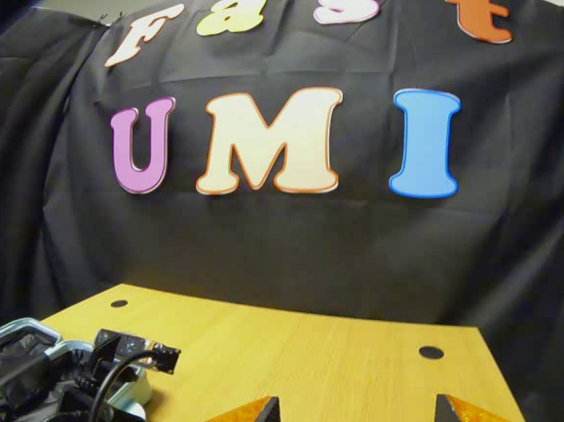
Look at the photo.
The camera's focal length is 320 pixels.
**Tell me if the surface at (187, 282) is farther away than the surface at (403, 95). Write 1 for yes and 0 for no.**
1

**How far is the surface at (301, 180) away from the surface at (206, 182)? Reply in plain English.**
~0.26 m

**How far does the surface at (206, 182) lie from the point of view of this shot? Reply in plain English.**
Depth: 0.85 m.

**what depth is the surface at (211, 125) at
Reply in plain English.**
Looks like 0.85 m.

**For this photo, is the surface at (384, 350) or the surface at (213, 230) closer to the camera? Reply in plain English.**
The surface at (384, 350) is in front.

**depth from camera for the surface at (301, 180)
Reply in plain English.**
Around 0.80 m.

